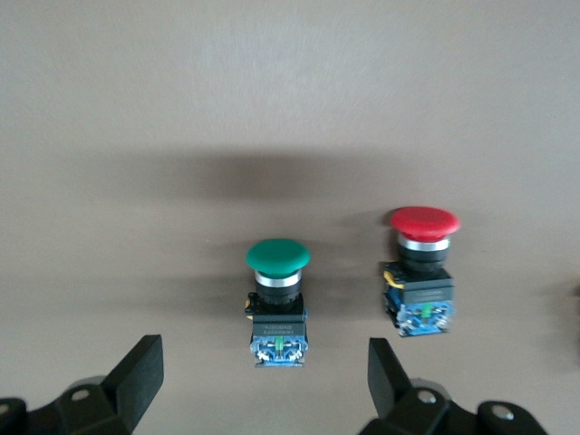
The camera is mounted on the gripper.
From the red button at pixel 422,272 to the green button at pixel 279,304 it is 9.0 centimeters.
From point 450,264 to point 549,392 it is 14.6 centimeters.
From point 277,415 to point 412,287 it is 15.2 centimeters.
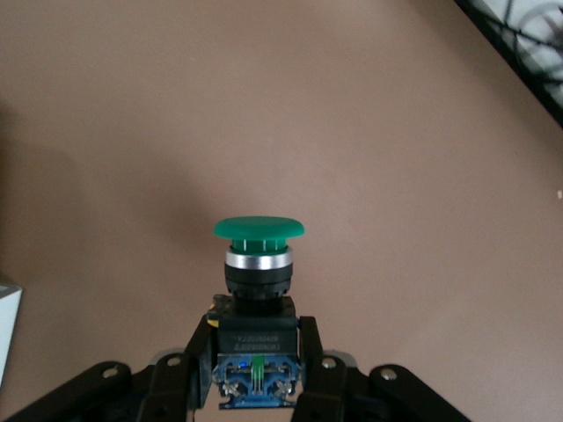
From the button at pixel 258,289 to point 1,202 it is 40.3 centimeters.
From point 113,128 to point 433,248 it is 41.5 centimeters.
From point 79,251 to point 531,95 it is 58.9 centimeters.
